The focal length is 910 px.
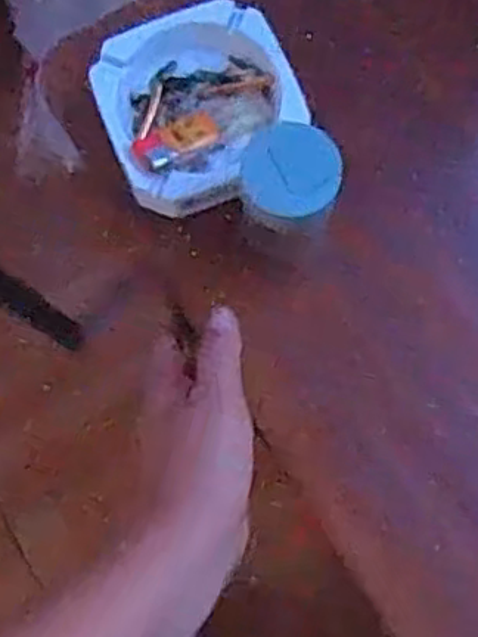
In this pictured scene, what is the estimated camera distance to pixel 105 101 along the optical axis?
0.50 metres

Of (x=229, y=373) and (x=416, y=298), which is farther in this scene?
(x=416, y=298)

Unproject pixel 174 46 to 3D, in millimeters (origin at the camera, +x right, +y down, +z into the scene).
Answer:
(-37, -157, 515)

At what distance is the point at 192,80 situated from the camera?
516 mm

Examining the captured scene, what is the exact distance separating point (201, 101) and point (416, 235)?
15.5 centimetres

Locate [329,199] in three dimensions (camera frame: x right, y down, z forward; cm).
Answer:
(4.4, -5.8, 43.6)

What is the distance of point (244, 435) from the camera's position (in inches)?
17.11

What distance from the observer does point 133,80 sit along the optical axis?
50.8cm

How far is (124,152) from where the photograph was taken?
487mm

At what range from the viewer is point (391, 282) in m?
0.55

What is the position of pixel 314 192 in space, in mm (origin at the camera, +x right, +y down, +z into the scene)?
(37, -61, 435)

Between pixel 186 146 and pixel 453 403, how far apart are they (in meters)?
0.21

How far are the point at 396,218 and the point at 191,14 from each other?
6.84 inches

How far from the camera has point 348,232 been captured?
1.822ft

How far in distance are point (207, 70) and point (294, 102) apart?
6.0 centimetres

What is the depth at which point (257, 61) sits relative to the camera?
0.51 metres

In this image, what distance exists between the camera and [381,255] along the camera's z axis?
55.0 centimetres

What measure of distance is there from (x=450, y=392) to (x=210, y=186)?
0.588 feet

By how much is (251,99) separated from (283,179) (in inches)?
3.76

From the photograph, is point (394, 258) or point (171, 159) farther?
point (394, 258)
